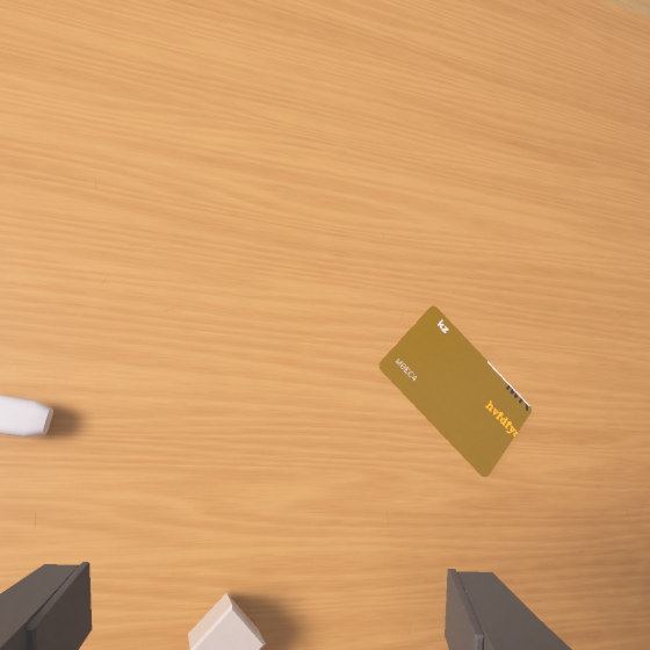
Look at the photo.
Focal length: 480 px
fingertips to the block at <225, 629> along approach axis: 90 mm
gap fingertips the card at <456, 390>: 200 mm
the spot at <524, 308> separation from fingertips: 259 mm
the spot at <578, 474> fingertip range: 252 mm
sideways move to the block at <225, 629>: 29 mm left
